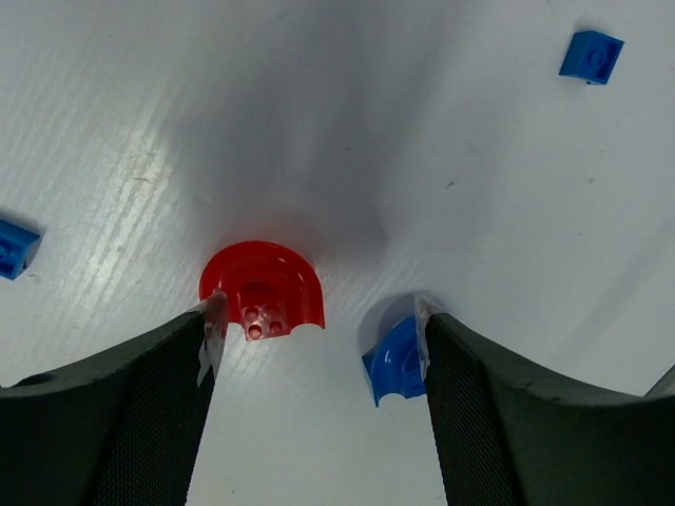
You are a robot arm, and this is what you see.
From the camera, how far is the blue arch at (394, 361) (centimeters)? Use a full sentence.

From the viewpoint of this photo, the blue arch at (394, 361) is 18.4 centimeters away.

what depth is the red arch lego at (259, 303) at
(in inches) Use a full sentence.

The estimated depth of the red arch lego at (259, 303) from the camera is 6.3 inches.

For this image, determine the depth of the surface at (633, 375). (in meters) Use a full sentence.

The camera sees the surface at (633, 375) at a depth of 0.240 meters.

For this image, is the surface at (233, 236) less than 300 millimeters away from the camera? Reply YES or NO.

YES

